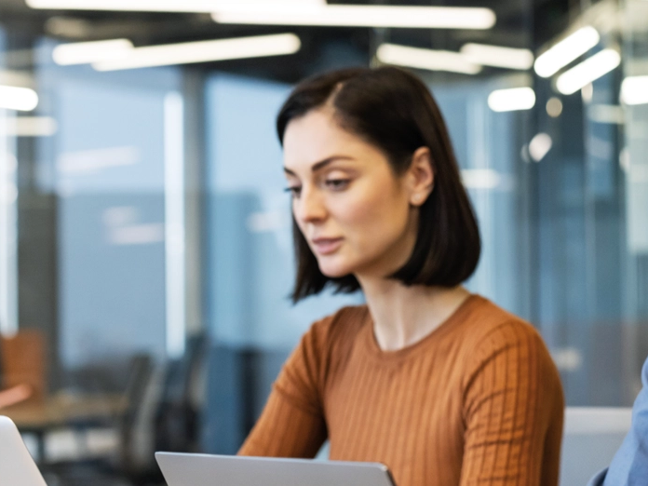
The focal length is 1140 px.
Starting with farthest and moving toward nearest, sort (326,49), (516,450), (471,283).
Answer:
1. (326,49)
2. (471,283)
3. (516,450)

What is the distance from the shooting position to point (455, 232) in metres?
1.62

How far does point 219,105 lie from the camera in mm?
5289

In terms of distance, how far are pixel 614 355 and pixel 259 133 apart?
2.24m

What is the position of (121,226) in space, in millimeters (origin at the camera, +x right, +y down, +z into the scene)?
(-906, -74, 5367)

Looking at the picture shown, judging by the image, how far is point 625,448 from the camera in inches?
49.4

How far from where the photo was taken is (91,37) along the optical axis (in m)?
5.40

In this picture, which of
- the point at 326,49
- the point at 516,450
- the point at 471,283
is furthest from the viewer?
the point at 326,49

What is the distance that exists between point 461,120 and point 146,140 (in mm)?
1629

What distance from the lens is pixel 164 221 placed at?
5328mm

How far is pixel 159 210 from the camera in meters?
5.33

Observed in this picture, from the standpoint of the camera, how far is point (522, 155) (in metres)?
4.22

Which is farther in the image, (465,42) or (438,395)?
(465,42)

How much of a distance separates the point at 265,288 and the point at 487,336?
371 cm

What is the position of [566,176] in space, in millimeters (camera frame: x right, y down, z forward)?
(855, -236, 3982)

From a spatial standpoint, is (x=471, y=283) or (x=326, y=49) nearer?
(x=471, y=283)

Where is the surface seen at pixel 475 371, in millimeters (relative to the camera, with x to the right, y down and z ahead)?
(195, 167, 1468)

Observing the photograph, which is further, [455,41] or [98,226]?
[98,226]

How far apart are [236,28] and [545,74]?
171 cm

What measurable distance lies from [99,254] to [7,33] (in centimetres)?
106

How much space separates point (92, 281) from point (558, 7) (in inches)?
98.8

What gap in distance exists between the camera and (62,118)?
5.40 m

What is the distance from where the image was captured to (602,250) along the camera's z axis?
3.65m
